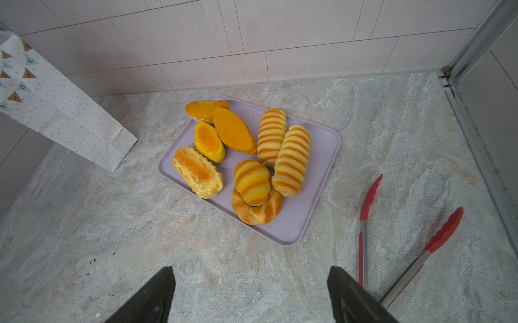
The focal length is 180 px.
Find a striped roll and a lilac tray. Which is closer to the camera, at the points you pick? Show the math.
Striped roll: pixel (252, 183), depth: about 32.9 cm
Lilac tray: pixel (316, 195), depth: about 36.6 cm
Comparison: 32.9 < 36.6
Closer to the camera: striped roll
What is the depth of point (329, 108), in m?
0.453
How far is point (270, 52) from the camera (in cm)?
48.8
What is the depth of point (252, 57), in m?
0.506
